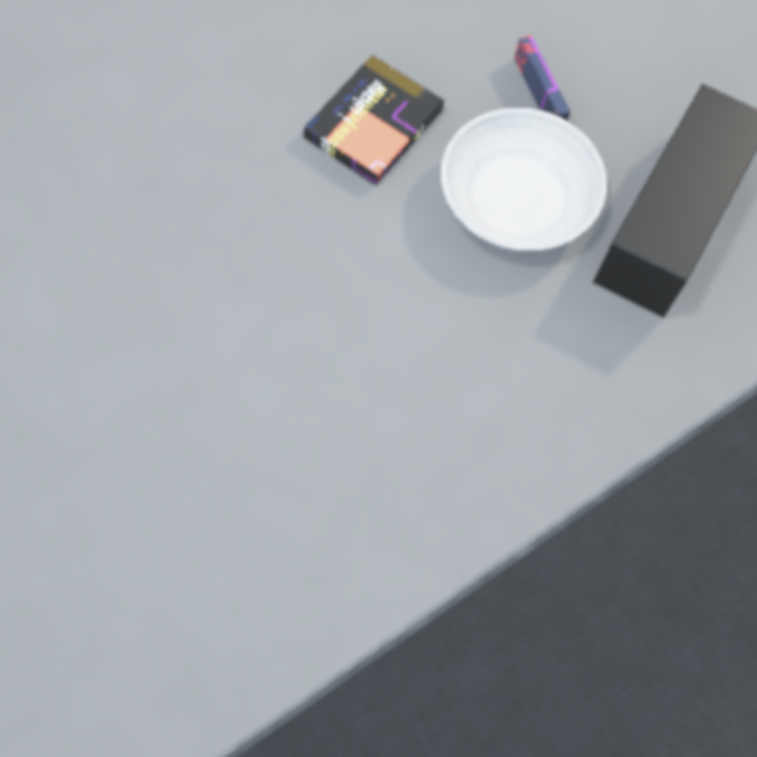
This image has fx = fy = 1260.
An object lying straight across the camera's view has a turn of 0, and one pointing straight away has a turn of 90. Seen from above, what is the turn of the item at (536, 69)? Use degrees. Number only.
69
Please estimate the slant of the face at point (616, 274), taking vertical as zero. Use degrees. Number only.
0
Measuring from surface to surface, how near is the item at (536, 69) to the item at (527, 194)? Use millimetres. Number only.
5
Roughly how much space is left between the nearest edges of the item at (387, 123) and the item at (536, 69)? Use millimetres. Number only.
53
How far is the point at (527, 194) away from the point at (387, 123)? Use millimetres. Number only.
88
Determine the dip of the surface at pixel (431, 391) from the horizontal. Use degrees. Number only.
0
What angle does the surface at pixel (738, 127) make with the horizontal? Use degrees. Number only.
0
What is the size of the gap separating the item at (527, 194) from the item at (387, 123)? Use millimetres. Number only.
24
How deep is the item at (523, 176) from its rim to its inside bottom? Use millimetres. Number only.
18
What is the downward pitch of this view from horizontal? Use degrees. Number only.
66
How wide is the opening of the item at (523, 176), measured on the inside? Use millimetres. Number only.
85
